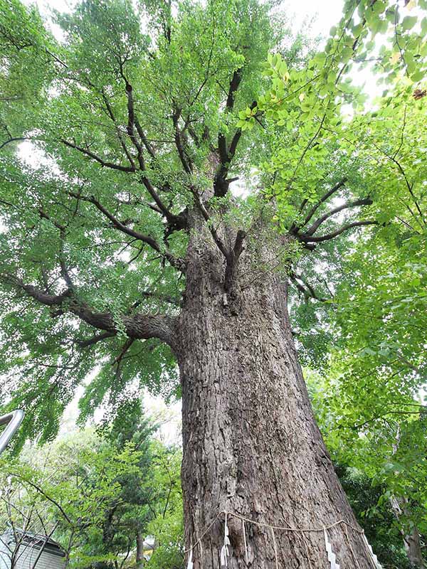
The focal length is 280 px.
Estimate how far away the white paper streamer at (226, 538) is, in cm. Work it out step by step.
Edges: (226, 513), (223, 568)
Actual size ≈ 26.1 cm
Size in pixels = √((226 − 223)² + (568 − 513)²) = 55 px
Depth = focal length × actual size / size in pixels = 280 × 26.1 / 55 = 132.9 cm
